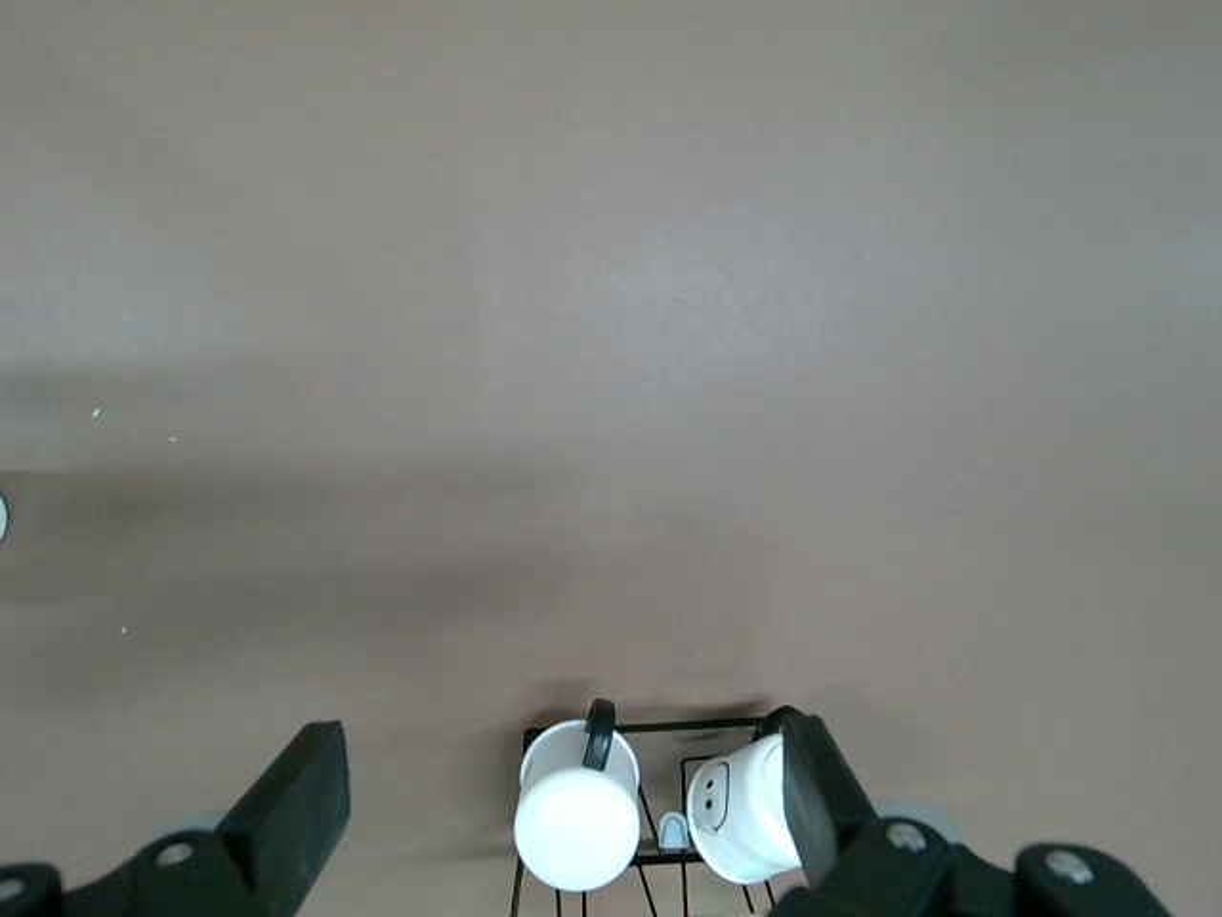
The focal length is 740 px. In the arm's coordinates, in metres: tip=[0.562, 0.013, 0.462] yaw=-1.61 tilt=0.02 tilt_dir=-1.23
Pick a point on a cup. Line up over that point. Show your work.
Cup: pixel (579, 820)
Going straight down, the gripper lands at: (585, 473)
Gap right in the image ≈ -0.006 m
Gap up in the image ≈ -0.220 m
Image right, in the arm's axes = (cos(yaw), sin(yaw)) = (cos(-1.61), sin(-1.61)) = (-0.039, -0.999)
Image up, in the arm's axes = (-sin(yaw), cos(yaw)) = (0.999, -0.039)
Move = gap right · image right + gap up · image up = -0.006 · (-0.039, -0.999) + (-0.220) · (0.999, -0.039) = (-0.220, 0.015) m
Goal = tip + move = (0.562, 0.013) + (-0.220, 0.015) = (0.342, 0.028) m
Distance to move = √((-0.220)² + 0.015²) = 0.221 m
Lined up before moving (within 0.02 m)? 0.221 ≥ 0.02, so no
